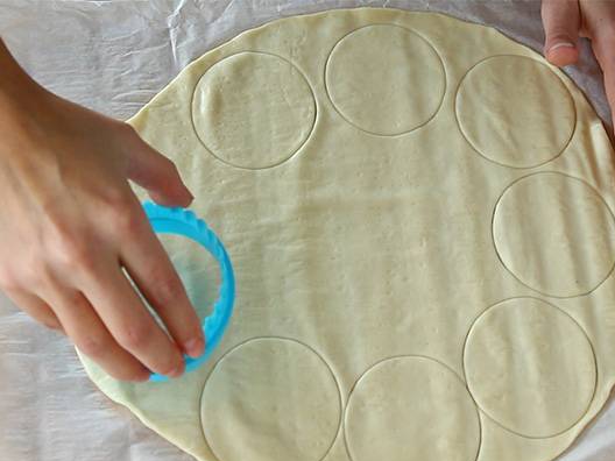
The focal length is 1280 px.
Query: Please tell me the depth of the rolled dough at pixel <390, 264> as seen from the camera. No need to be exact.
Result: Its depth is about 70 centimeters.
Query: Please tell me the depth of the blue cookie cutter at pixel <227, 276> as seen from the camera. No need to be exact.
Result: Its depth is about 66 centimeters.
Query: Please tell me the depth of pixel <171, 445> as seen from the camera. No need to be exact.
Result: Its depth is about 66 centimeters.
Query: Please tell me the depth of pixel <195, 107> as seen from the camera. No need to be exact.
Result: Its depth is about 73 centimeters.
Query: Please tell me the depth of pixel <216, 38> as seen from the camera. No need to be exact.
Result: Its depth is about 76 centimeters.
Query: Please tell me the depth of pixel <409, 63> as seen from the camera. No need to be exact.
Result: Its depth is about 75 centimeters.
